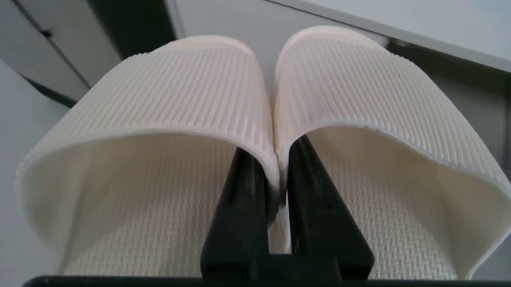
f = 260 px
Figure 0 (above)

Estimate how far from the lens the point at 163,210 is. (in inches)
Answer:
7.5 in
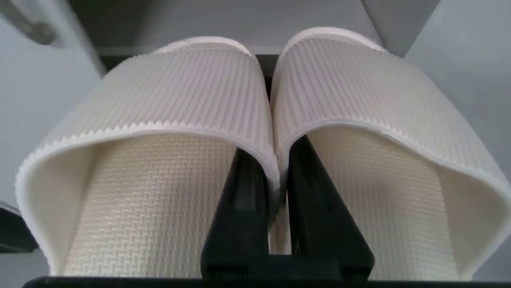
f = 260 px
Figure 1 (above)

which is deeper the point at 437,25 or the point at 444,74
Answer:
The point at 444,74
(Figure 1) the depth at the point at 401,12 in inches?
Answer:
16.2 in
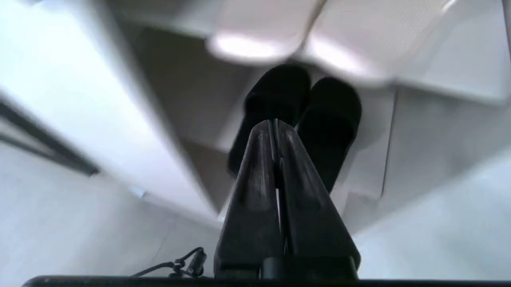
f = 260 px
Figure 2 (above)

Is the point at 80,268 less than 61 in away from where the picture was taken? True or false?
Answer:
True
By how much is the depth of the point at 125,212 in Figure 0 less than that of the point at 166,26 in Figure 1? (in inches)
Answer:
8.2 in
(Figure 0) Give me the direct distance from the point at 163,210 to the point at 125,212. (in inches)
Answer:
1.2 in
